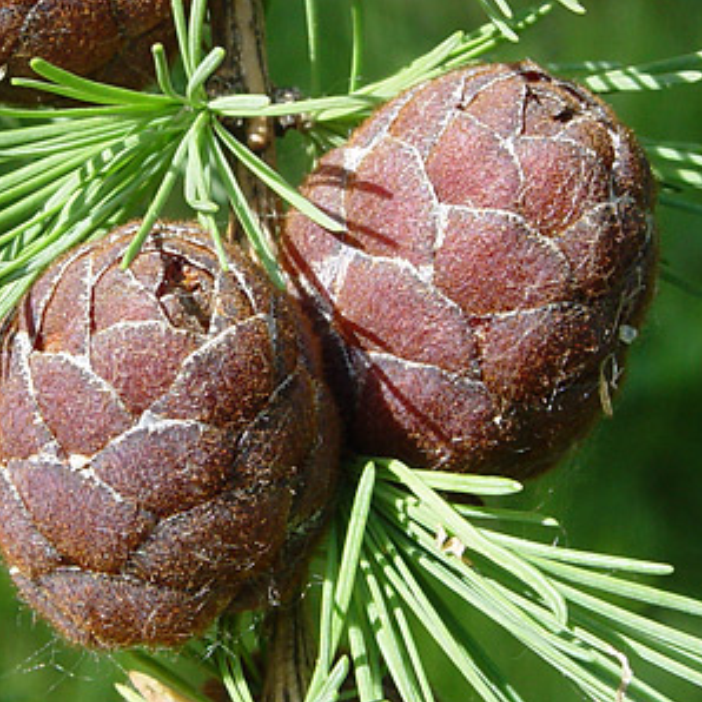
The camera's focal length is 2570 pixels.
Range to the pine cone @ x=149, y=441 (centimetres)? Roughly 18.1cm.
